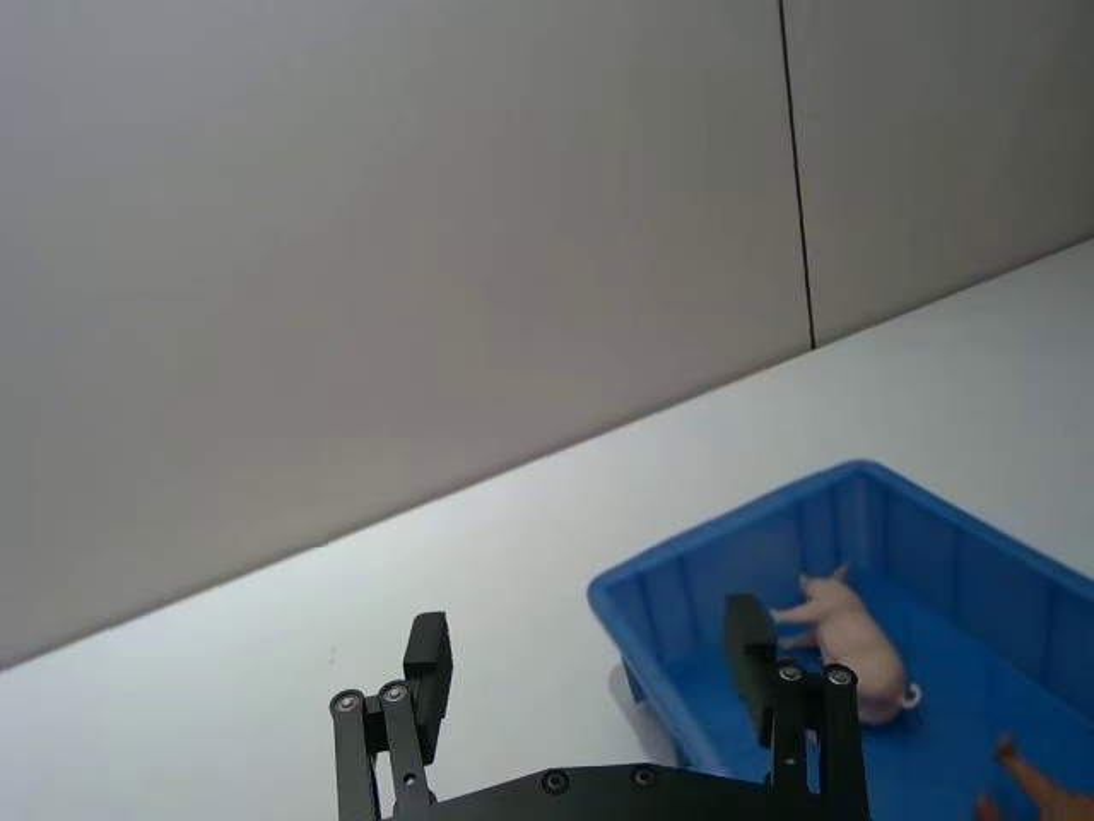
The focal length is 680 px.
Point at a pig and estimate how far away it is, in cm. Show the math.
Location: (848, 640)
Opposite edges: (800, 580), (885, 723)
Span in pixels = √((885 - 800)² + (723 - 580)²) = 166 px
Actual span ≈ 8.0 cm
Depth = focal length · actual span / span in pixels = 680 · 8.0 / 166 = 32.8 cm
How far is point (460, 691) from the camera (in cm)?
38.5
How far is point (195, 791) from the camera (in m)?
0.361
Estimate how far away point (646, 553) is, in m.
0.342
